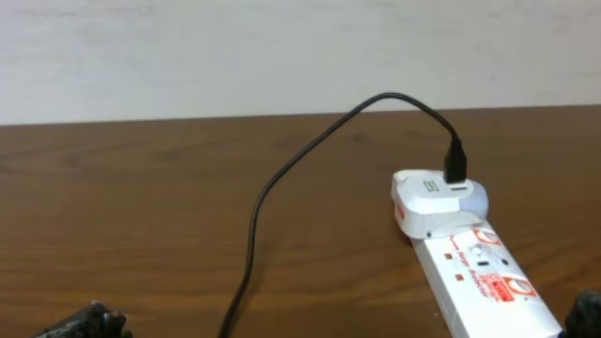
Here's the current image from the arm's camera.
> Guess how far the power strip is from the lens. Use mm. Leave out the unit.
289
